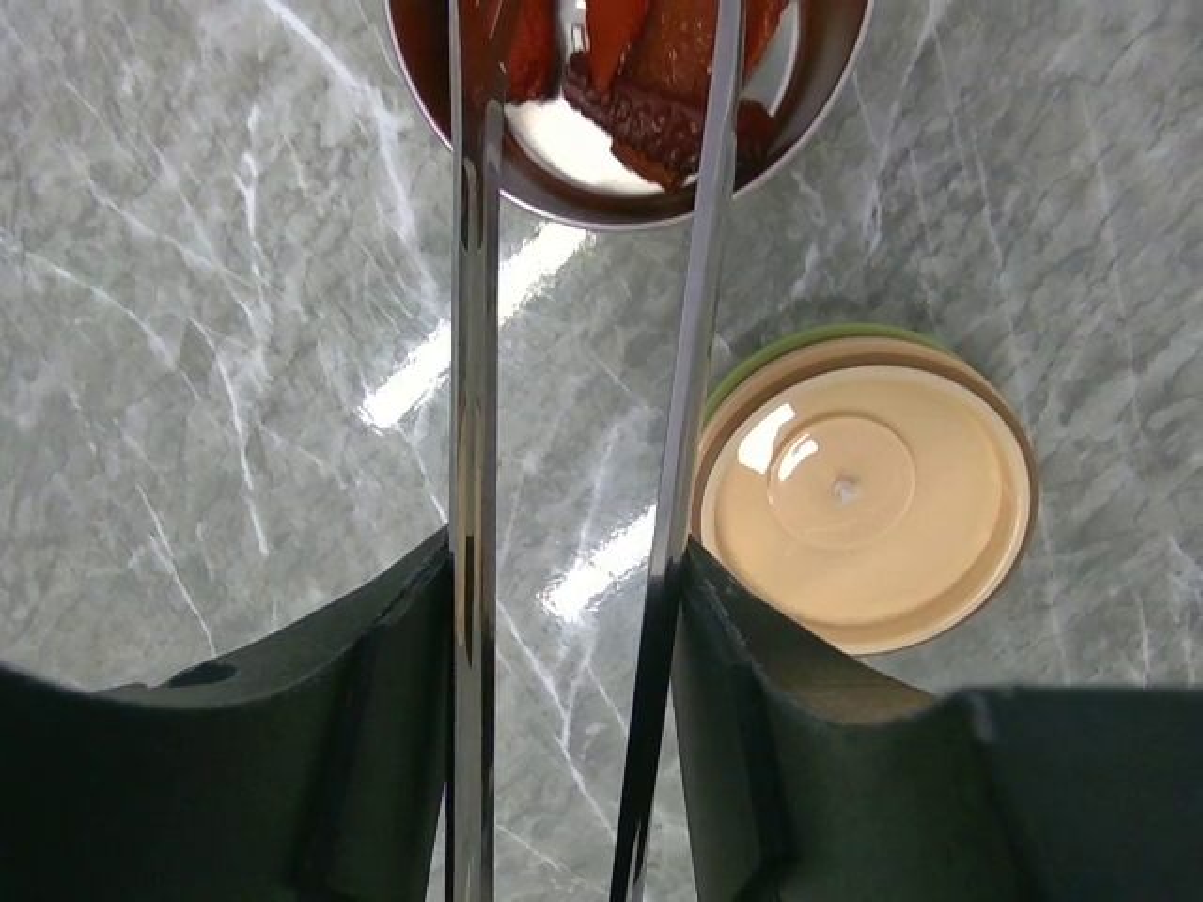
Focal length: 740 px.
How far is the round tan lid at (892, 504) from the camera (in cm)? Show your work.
Actual size ≈ 10.9 cm
Edge pixels: (746, 383), (993, 589)
Size in pixels = √((993 - 746)² + (589 - 383)²) = 322 px
Depth = focal length · actual size / size in pixels = 740 · 10.9 / 322 = 25.0 cm
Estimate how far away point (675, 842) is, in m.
0.331
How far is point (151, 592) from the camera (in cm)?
31.3
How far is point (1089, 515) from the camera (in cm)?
26.4
